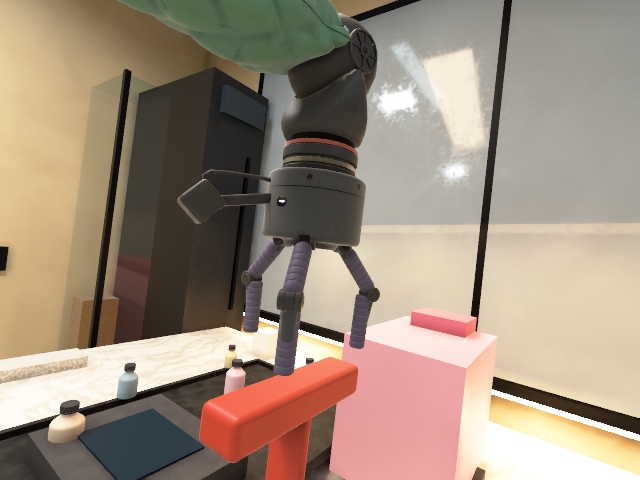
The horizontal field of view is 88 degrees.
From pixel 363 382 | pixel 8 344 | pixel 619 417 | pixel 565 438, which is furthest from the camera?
pixel 8 344

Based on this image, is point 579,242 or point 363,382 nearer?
point 363,382

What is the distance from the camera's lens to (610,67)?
1.181 metres

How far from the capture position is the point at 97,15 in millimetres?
2077

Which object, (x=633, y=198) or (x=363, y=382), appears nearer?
(x=363, y=382)

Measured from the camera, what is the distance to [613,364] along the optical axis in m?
1.112

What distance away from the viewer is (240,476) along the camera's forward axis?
688 millimetres

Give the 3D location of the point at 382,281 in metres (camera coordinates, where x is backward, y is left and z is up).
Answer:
(-1.613, -0.302, -0.201)

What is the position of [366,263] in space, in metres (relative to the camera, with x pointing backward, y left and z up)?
(-1.671, -0.233, -0.118)

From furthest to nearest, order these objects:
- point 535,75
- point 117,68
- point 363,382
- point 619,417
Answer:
1. point 117,68
2. point 535,75
3. point 619,417
4. point 363,382

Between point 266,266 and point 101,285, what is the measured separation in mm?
1895

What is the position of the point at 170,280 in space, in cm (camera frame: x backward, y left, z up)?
(-188.2, 84.3, -22.8)

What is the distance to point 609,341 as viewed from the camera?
1122mm

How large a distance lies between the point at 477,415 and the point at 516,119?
113.4cm

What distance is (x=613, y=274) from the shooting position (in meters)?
1.131

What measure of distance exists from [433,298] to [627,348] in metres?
0.639

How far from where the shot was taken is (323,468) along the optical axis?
2.720 ft

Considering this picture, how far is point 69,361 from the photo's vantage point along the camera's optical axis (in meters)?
1.202

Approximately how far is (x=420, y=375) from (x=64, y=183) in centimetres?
227.9

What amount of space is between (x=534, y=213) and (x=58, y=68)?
2.594 metres

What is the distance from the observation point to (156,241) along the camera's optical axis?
6.569ft

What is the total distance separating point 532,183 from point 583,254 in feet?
1.020

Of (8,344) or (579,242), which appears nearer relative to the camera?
(579,242)
